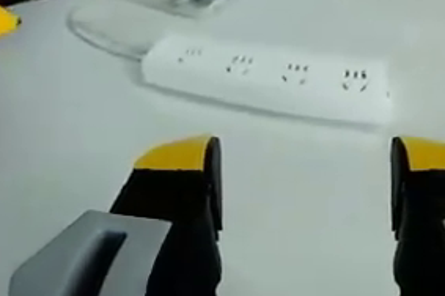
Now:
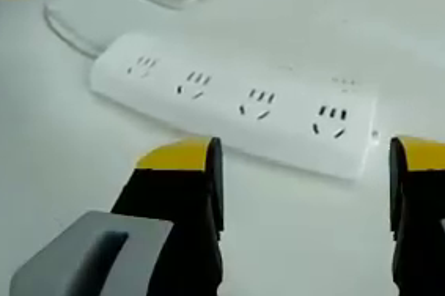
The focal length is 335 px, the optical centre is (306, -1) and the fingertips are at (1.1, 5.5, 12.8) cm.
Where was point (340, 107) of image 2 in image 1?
[361, 71]
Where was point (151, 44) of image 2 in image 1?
[191, 41]
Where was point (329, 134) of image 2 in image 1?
[355, 89]
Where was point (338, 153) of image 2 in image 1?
[362, 104]
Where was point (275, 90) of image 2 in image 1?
[308, 63]
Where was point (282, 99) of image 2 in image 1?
[314, 69]
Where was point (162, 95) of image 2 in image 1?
[214, 75]
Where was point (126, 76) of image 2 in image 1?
[178, 65]
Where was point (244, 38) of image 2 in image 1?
[263, 35]
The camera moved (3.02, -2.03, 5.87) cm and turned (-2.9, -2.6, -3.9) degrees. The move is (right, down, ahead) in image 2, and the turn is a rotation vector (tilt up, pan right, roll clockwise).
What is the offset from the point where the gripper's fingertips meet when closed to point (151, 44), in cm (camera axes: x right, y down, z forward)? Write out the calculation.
Same point in image 1: (191, 41)
Lens distortion: too large to triangulate
Depth ≈ 24.3 cm
Right of the camera ≈ -12.3 cm
Down from the camera ≈ 3.6 cm
From the fingertips = (right, down, depth) − fingertips = (-12.3, 3.6, 24.3) − (1.1, 5.5, 12.8) = (-13.4, -1.9, 11.5) cm
Would the fingertips close on that exact spot? no
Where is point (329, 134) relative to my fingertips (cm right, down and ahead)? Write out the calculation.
Same point in image 1: (355, 89)
Lens distortion: small
Without the rotation = (355, 89) rotated by (2.9, 2.6, 3.9) degrees = (364, 75)
Shift in y = 75 − 134 = -59 px
Pixels from centre = 75 − (-1) = 76 px
Depth = (focal length × move down − pixels from centre × move ahead) / shift = (335 × (-2.03) − 76 × 5.87) / (-59) = (-680.05 − 446.12) / (-59) = -1126.17 / (-59) = 19.1 cm
Right of the camera ≈ 1.4 cm
Down from the camera ≈ 8.2 cm
From the fingertips = (right, down, depth) − fingertips = (1.4, 8.2, 19.1) − (1.1, 5.5, 12.8) = (0.3, 2.7, 6.3) cm
Would the fingertips close on that exact spot? no
